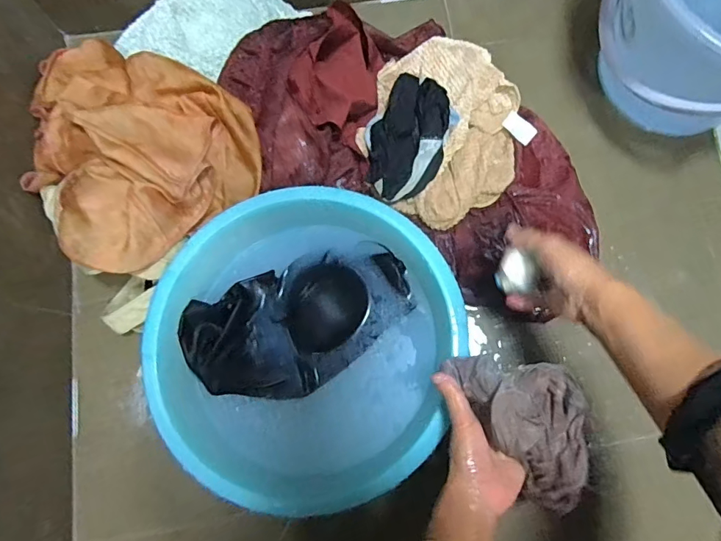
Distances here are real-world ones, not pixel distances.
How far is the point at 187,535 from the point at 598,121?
799mm

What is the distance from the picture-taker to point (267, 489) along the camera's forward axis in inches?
19.17

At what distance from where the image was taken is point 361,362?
55.1cm

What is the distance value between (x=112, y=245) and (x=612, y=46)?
66.7cm

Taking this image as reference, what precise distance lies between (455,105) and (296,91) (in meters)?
0.207

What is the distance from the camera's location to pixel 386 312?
562mm

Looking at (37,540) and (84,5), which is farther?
(84,5)

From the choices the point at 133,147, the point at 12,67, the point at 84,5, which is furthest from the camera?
the point at 84,5

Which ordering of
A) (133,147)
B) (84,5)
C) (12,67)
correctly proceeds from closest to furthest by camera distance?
(133,147)
(12,67)
(84,5)

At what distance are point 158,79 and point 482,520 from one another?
57.0 cm

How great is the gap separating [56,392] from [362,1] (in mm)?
672

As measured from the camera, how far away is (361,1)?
0.695m

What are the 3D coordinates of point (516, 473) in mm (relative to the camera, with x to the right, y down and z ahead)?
(149, 193, 433)

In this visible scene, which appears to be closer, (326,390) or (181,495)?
(326,390)

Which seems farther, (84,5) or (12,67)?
(84,5)

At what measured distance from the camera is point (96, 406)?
2.055 feet

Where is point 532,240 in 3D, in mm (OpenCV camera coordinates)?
(174, -30, 457)

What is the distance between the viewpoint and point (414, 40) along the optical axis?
2.212 ft

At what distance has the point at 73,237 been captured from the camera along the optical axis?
1.723ft

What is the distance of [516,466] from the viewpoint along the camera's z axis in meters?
0.439

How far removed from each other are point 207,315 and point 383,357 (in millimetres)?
208

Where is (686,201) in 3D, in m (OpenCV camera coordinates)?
(0.463, -0.098, 0.625)

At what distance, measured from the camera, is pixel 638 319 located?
359 mm
